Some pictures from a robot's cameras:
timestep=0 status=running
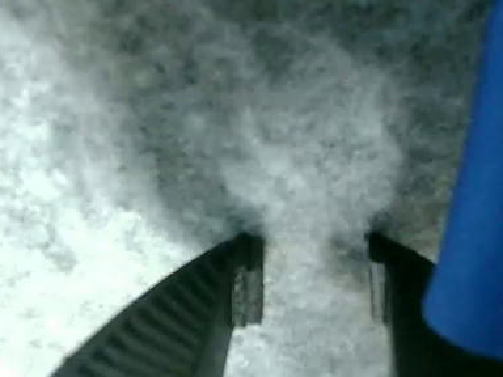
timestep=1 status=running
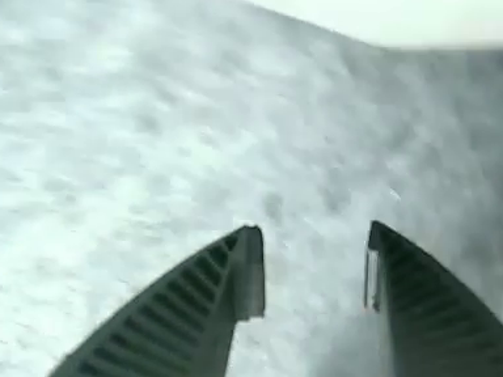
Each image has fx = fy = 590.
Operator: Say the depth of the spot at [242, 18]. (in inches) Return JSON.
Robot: {"result_in": 6.0}
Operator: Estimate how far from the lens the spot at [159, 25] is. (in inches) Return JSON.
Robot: {"result_in": 6.0}
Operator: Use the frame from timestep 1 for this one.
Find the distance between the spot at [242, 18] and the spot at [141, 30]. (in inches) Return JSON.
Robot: {"result_in": 1.0}
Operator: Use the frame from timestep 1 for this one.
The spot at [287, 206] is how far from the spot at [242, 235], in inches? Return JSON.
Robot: {"result_in": 2.6}
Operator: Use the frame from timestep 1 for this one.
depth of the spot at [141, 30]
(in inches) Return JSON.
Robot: {"result_in": 6.1}
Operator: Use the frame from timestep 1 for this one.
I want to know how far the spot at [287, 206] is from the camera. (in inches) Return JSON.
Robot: {"result_in": 7.5}
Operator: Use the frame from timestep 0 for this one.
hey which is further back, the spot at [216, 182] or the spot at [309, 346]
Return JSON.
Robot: {"result": "spot at [309, 346]"}
